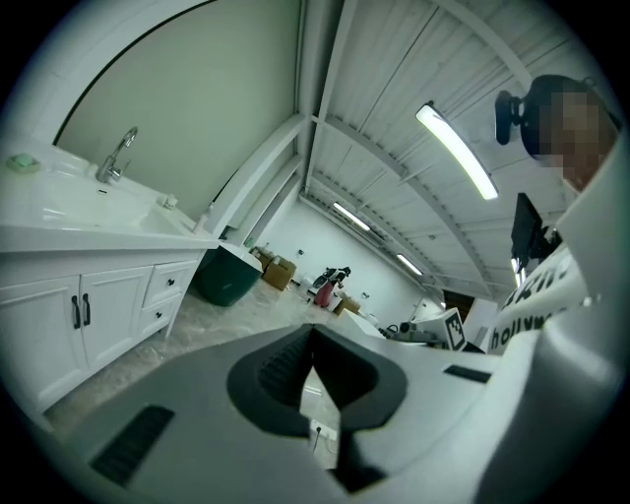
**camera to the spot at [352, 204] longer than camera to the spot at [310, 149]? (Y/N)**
Y

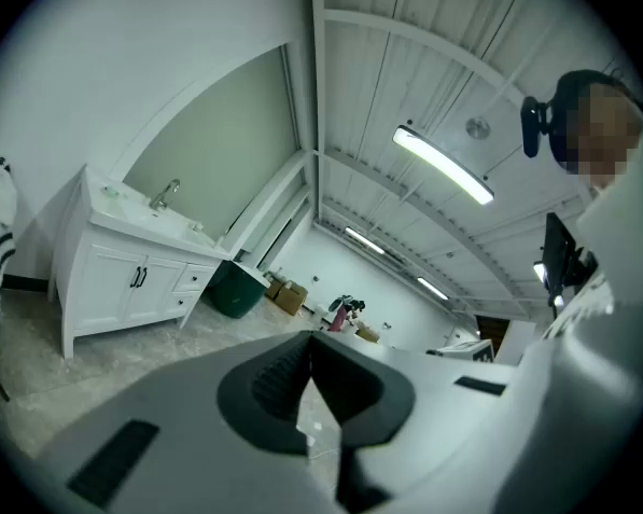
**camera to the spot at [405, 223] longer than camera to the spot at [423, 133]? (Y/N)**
Y

